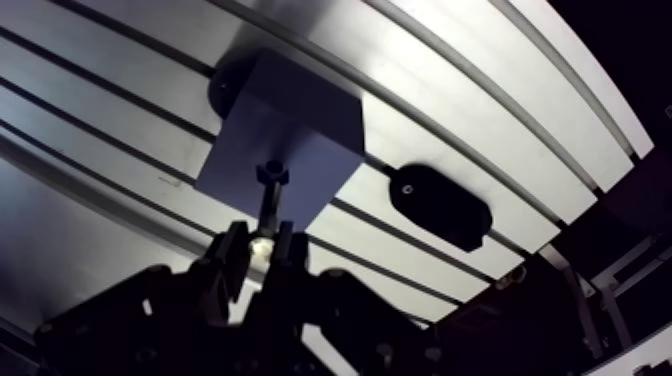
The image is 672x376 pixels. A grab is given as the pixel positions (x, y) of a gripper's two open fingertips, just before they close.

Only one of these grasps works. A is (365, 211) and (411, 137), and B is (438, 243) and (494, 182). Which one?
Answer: B

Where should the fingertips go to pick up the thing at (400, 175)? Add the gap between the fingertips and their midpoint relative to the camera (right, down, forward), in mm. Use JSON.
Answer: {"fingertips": [[428, 237], [479, 176]], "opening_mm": 74, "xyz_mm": [99, 9, 304]}

